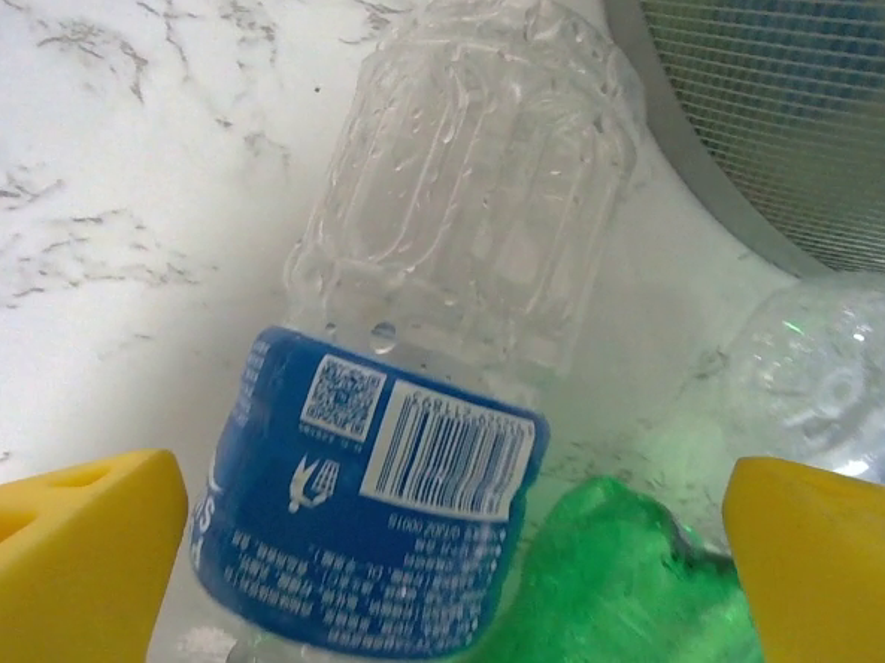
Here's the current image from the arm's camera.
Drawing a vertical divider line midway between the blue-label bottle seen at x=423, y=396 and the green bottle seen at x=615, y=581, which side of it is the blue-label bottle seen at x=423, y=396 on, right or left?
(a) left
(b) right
a
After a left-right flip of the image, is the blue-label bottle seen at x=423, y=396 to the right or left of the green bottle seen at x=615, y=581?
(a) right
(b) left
a
